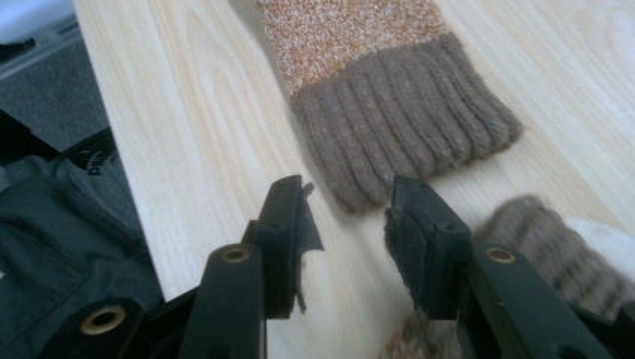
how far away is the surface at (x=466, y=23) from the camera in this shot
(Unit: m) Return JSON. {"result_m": 0.17}
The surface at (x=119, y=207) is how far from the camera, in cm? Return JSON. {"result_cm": 28}
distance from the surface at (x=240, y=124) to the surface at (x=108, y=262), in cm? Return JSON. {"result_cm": 16}
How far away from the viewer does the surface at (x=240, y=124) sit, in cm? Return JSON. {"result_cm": 17}
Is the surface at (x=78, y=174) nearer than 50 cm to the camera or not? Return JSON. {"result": true}
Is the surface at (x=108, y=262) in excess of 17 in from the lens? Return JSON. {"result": false}
